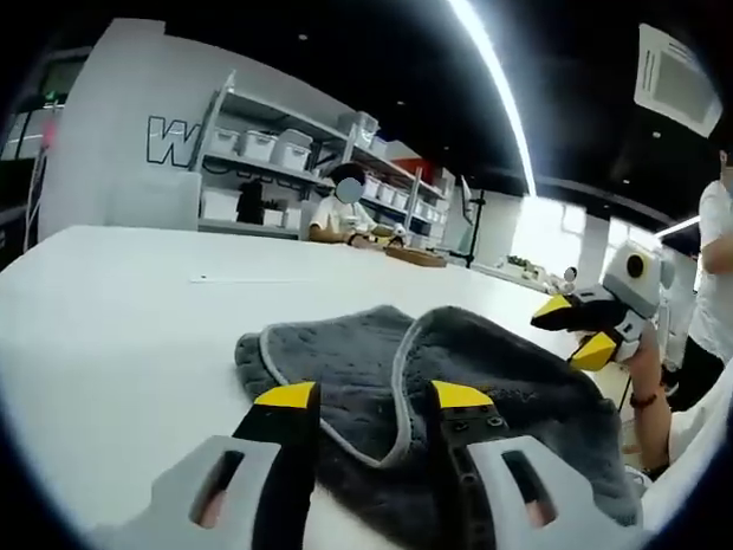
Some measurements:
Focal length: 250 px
Does the person at pixel column 343, row 209 or the dark grey towel at pixel column 485, row 381 sit farther from the camera?
The person.
which is deeper the surface at column 494, row 244 or the surface at column 358, row 395
The surface at column 494, row 244.
Now determine: the surface at column 441, row 205 or the surface at column 348, row 276, which is farther from the camera?
The surface at column 441, row 205.
How far is the surface at column 526, row 178 from me, looking through this camera in centimeters? Roughly is fine.
About 374 cm.
What's the distance from my viewpoint to the surface at column 254, row 245 in centimeters? Roughly is fine.
About 81 cm.
So how far away from us is the surface at column 313, row 290 in this picture in centimeters? Roughly is fine.
About 46 cm.
How long would a straight line from the dark grey towel at pixel column 485, row 381 to the person at pixel column 343, row 209 be in centimeters? Roughly is fine.
About 173 cm.
